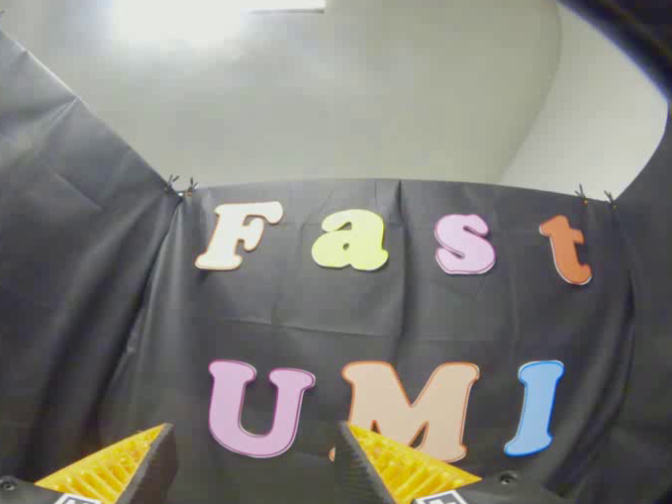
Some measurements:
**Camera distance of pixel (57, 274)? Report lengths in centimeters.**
Maybe 63.1cm.

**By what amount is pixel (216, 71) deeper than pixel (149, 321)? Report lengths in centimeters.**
93.5cm more distance.

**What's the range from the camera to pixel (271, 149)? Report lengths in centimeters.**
Somewhere near 240.9cm.

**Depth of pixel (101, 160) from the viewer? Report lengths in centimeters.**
Around 86.6cm.

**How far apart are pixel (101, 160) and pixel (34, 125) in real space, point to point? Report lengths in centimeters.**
Around 31.5cm, point to point.

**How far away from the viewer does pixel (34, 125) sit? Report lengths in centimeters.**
Estimated at 57.6cm.

